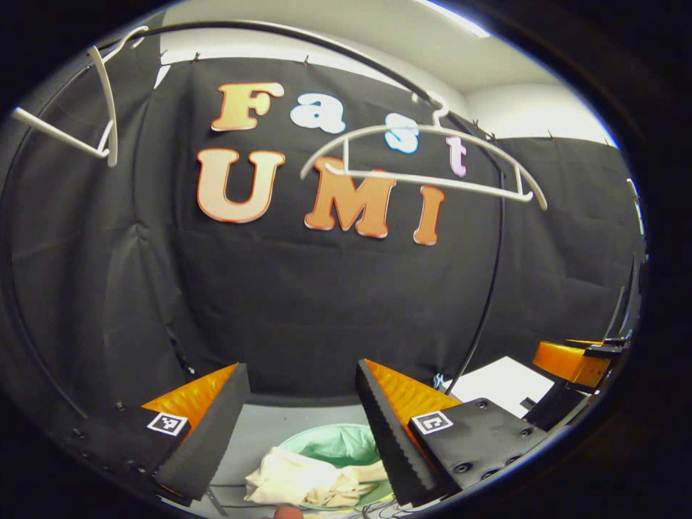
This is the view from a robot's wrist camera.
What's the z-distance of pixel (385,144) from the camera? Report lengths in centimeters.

~87.2 centimeters

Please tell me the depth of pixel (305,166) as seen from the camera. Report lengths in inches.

~30.6 inches

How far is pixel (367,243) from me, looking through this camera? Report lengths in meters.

~0.890 meters

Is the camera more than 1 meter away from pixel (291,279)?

nope

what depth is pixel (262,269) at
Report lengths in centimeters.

~79.7 centimeters

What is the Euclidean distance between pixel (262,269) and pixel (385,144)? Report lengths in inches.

~30.7 inches

